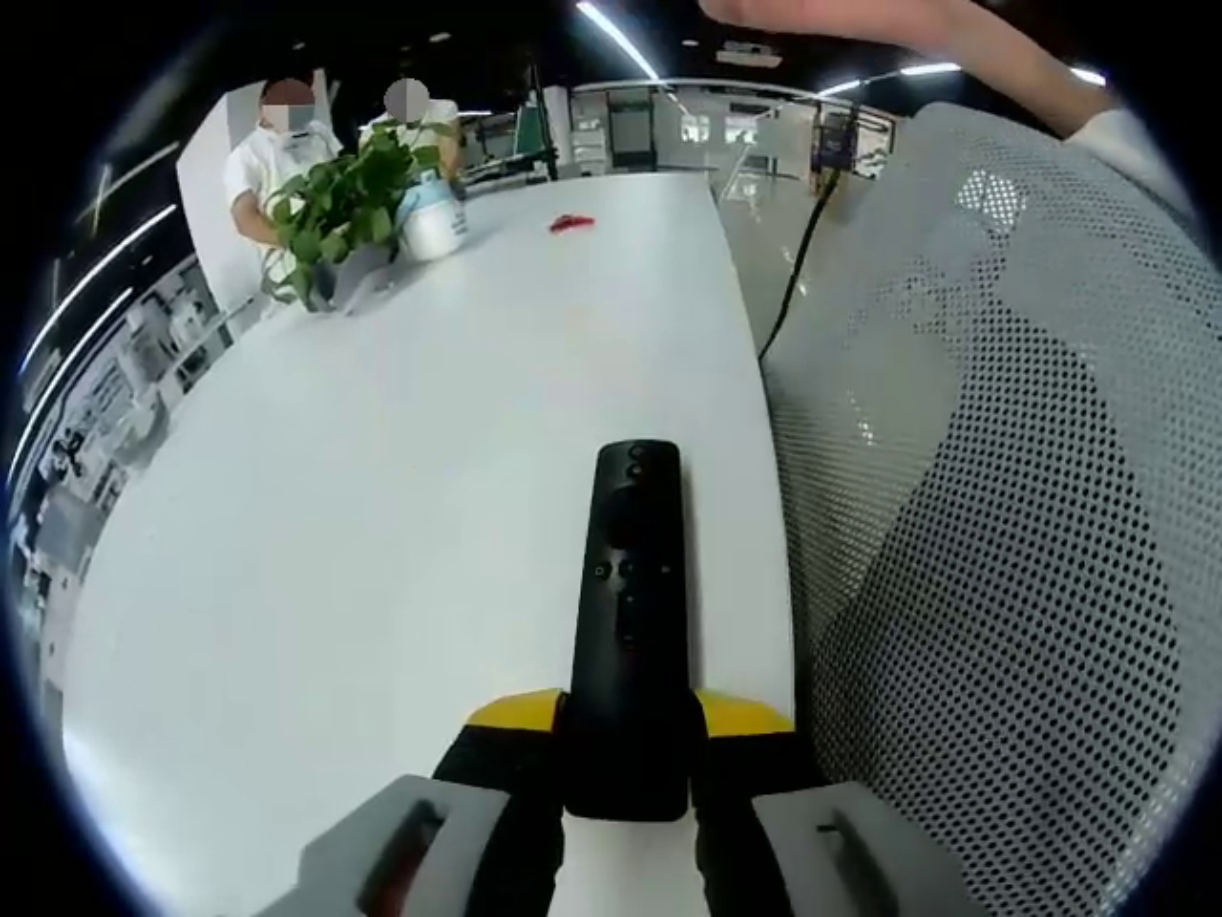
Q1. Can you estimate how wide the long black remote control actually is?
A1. 34 mm

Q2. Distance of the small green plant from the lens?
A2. 367 mm

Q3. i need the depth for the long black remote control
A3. 97 mm

